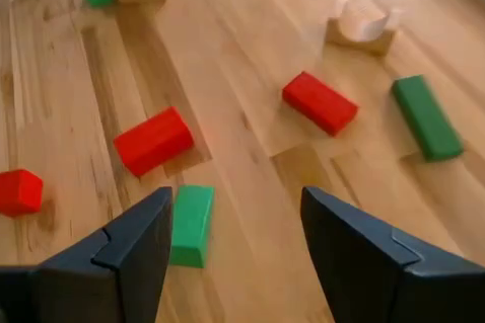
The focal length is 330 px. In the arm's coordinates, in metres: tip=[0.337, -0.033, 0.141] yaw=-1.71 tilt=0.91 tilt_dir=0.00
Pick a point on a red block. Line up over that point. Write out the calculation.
Red block: at (153, 141)
Going straight down, the gripper lands at: (261, 276)
Error right in the picture ≈ -0.080 m
Error up in the picture ≈ 0.102 m
Picture right, in the arm's axes = (cos(yaw), sin(yaw)) = (cos(-1.71), sin(-1.71)) = (-0.139, -0.990)
Picture up, in the arm's axes = (-sin(yaw), cos(yaw)) = (0.990, -0.139)
Move = error right × picture right + error up × picture up = -0.080 × (-0.139, -0.990) + 0.102 × (0.990, -0.139) = (0.112, 0.065) m
Target = tip + move = (0.337, -0.033) + (0.112, 0.065) = (0.449, 0.032) m
Distance to move = √(0.112² + 0.065²) = 0.129 m
Already lined up (within 0.02 m)? 0.129 ≥ 0.02, so no
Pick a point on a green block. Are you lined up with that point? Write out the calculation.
Green block: at (191, 225)
Going straight down, the gripper lands at: (261, 276)
Error right in the picture ≈ -0.048 m
Error up in the picture ≈ 0.034 m
Picture right, in the arm's axes = (cos(yaw), sin(yaw)) = (cos(-1.71), sin(-1.71)) = (-0.139, -0.990)
Picture up, in the arm's axes = (-sin(yaw), cos(yaw)) = (0.990, -0.139)
Move = error right × picture right + error up × picture up = -0.048 × (-0.139, -0.990) + 0.034 × (0.990, -0.139) = (0.040, 0.043) m
Target = tip + move = (0.337, -0.033) + (0.040, 0.043) = (0.377, 0.010) m
Distance to move = √(0.040² + 0.043²) = 0.059 m
Lined up (within 0.02 m)? 0.059 ≥ 0.02, so no
